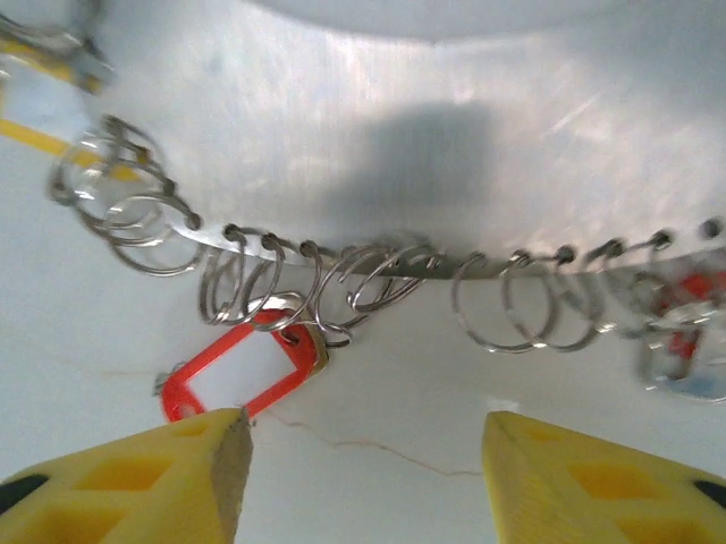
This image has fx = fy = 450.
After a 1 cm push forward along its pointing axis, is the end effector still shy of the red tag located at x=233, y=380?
Yes
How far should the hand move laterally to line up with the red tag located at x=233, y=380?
The side offset from the fingertips to the red tag located at x=233, y=380 works out to 3.6 cm left.
